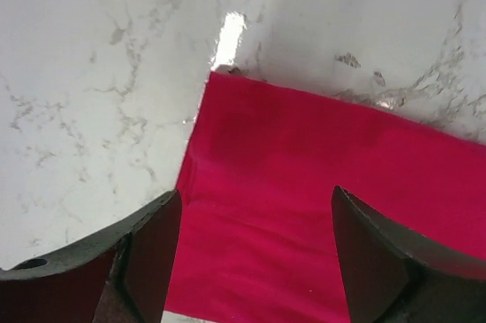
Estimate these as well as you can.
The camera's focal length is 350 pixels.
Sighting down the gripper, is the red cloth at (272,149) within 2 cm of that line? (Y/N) N.
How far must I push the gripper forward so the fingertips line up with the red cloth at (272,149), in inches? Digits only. 2
